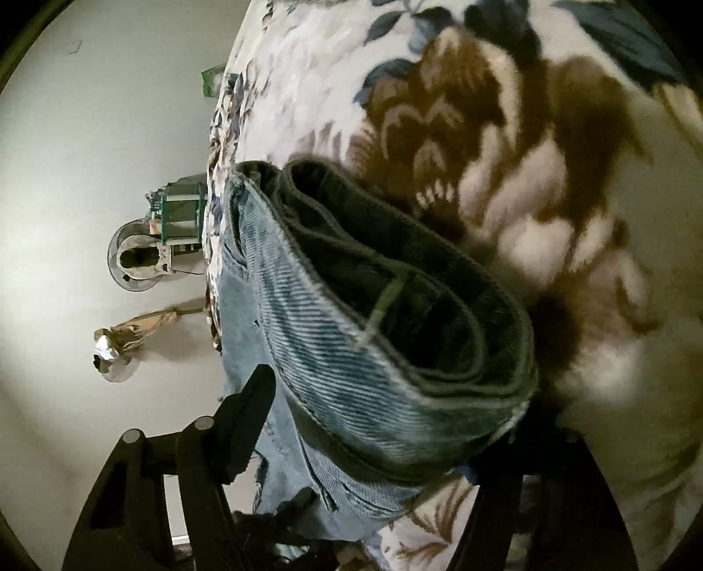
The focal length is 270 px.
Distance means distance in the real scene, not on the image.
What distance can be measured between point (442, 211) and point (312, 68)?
5.75 inches

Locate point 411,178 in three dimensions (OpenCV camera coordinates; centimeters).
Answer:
(2.4, -4.6, 9.6)

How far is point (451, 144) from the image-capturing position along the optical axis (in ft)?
0.256

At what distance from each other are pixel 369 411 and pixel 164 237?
1.527 m

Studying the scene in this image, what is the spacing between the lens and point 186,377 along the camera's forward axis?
1.895 metres

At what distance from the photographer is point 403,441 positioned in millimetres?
60

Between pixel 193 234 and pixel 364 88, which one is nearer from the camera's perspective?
pixel 364 88

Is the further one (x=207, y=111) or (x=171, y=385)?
(x=171, y=385)

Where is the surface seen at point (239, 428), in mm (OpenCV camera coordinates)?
(-35, 41, 74)

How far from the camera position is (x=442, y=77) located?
71mm

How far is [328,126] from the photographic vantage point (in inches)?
5.19

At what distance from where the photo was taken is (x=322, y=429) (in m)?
0.080

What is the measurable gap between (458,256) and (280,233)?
5.3 cm

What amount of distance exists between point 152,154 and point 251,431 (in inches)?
75.39

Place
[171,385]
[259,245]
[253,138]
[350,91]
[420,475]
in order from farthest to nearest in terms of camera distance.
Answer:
[171,385], [253,138], [350,91], [259,245], [420,475]

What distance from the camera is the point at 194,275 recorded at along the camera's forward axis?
1.629m

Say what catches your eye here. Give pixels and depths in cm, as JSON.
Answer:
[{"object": "fan", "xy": [136, 263], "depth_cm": 128.1}, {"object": "floral bedspread", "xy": [505, 131], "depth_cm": 6.0}, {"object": "jeans", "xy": [395, 334], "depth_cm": 7.1}, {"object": "green stand", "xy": [180, 215], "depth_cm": 118.6}]

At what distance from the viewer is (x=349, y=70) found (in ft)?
0.355
